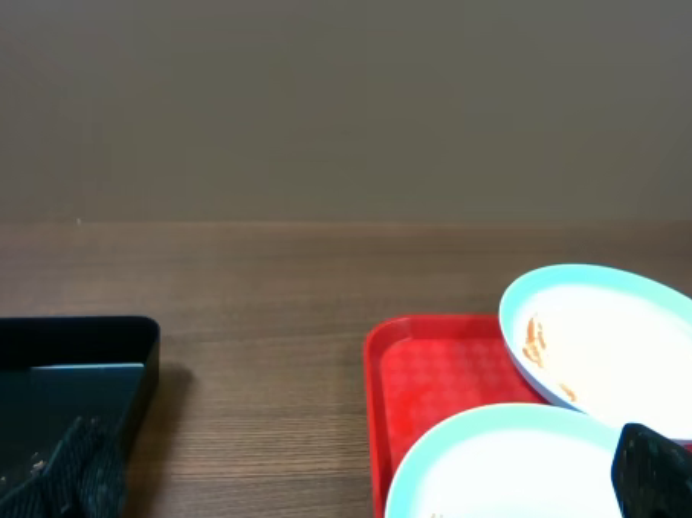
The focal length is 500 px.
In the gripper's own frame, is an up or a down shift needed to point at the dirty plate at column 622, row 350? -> down
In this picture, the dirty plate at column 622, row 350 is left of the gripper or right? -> right
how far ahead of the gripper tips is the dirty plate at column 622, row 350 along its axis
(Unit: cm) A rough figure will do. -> 27
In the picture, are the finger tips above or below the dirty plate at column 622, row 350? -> below
